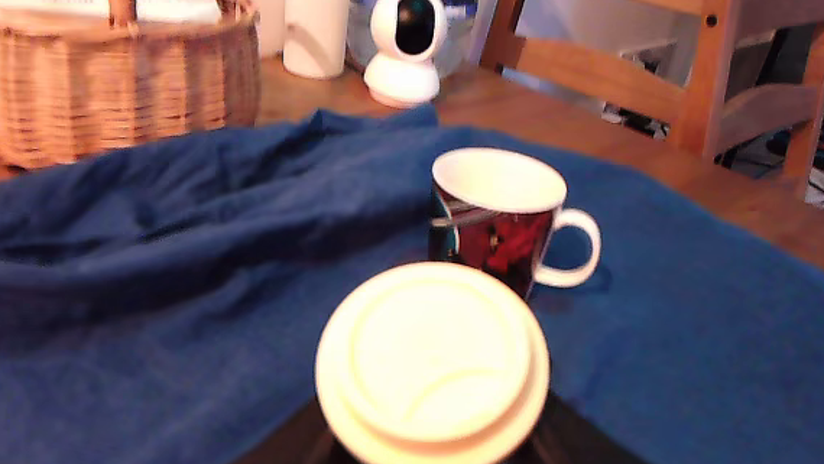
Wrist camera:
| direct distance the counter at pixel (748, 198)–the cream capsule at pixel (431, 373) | 60 cm. |
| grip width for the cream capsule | 3 cm. |
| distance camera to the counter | 61 cm. |
